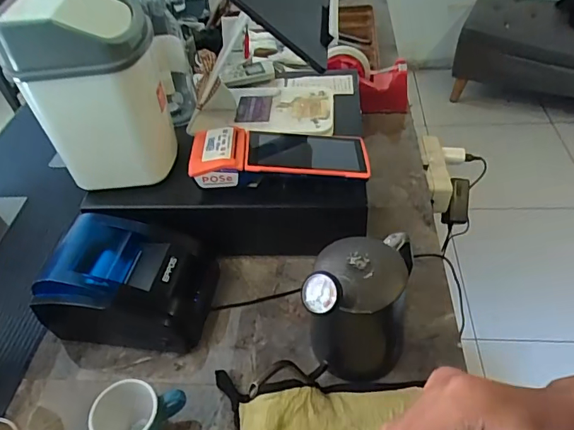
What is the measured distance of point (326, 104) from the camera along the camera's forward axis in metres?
0.666

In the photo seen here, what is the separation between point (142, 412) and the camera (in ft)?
1.573

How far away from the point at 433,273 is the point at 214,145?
12.62 inches

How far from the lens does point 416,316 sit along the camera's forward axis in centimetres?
54.8

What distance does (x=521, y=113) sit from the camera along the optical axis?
2283 millimetres

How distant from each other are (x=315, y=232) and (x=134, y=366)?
269 millimetres

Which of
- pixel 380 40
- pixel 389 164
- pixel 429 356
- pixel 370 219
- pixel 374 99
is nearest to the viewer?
pixel 429 356

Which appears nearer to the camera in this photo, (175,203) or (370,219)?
(175,203)

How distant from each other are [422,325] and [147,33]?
466 millimetres

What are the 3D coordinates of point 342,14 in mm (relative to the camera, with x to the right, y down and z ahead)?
(135, -487, 1119)

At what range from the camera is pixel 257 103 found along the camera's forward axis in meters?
0.683

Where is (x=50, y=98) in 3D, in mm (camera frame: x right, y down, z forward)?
(-248, -122, 483)

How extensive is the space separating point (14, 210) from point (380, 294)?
633 mm

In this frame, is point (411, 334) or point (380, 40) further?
point (380, 40)

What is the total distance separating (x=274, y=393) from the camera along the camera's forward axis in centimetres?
46.5

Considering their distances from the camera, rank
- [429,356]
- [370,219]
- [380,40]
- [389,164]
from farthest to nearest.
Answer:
[380,40], [389,164], [370,219], [429,356]

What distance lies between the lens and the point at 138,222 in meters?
0.559

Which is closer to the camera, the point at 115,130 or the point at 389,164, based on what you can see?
the point at 115,130

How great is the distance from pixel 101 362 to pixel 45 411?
7.2 cm

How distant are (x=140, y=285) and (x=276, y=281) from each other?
6.73 inches

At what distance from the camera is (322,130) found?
0.631 metres

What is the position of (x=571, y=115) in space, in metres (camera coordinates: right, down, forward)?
(1.351, -0.472, 2.197)

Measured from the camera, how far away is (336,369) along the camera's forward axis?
499mm
